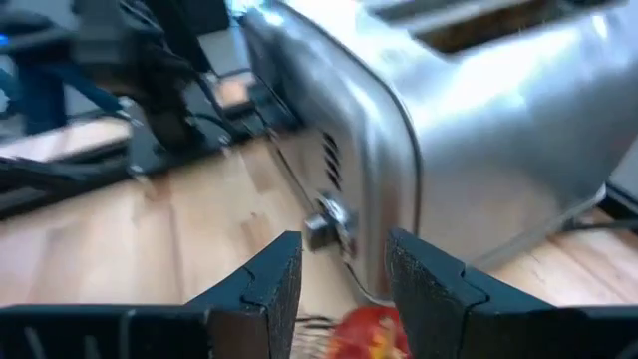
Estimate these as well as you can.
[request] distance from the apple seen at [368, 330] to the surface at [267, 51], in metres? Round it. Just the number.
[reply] 0.21
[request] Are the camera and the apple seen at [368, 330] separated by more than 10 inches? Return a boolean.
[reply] False
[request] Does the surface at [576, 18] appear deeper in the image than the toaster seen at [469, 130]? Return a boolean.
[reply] True
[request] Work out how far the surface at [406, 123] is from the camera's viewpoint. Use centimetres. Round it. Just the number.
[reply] 15
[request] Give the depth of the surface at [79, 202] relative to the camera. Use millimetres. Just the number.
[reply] 389
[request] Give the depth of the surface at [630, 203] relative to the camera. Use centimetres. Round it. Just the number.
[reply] 29
